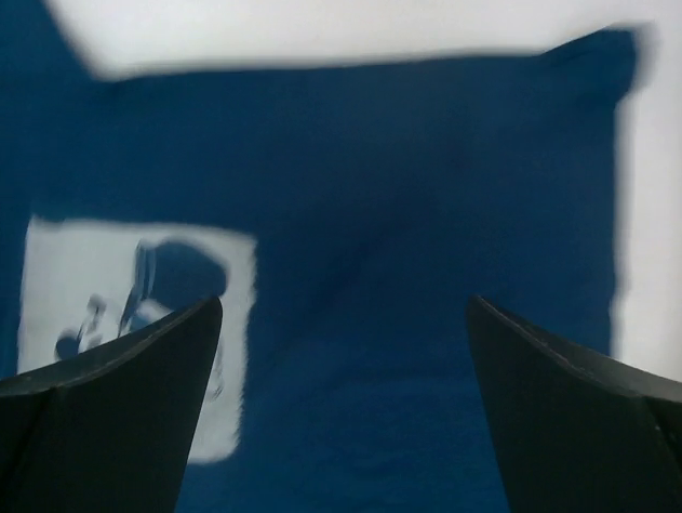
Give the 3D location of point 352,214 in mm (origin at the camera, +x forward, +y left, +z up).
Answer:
(312, -9, 31)

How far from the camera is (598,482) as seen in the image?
72mm

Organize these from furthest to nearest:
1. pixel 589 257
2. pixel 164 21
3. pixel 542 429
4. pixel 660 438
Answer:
pixel 164 21
pixel 589 257
pixel 542 429
pixel 660 438

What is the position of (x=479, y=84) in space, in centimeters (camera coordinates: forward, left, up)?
(30.4, -10.0, 12.4)

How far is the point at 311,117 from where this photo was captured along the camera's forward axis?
318 mm

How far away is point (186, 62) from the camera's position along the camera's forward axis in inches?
13.13

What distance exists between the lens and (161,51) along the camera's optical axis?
337 millimetres

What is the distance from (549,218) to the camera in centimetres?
29.9

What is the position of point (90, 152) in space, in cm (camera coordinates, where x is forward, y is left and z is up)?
(33.7, 20.1, 8.4)

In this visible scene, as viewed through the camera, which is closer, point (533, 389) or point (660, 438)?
point (660, 438)

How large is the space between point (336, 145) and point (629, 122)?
0.689 ft

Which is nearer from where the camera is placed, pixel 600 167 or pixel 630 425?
pixel 630 425

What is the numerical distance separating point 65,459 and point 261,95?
29.8cm

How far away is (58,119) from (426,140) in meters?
0.29

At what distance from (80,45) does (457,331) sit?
14.67 inches

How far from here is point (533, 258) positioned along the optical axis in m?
0.30

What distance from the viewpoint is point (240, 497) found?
0.32 m

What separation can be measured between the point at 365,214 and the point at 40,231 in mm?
265

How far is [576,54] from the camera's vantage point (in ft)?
0.98

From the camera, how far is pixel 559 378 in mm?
84

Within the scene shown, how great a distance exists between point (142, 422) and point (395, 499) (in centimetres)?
26.9

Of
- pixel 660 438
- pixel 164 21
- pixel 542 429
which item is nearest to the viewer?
pixel 660 438
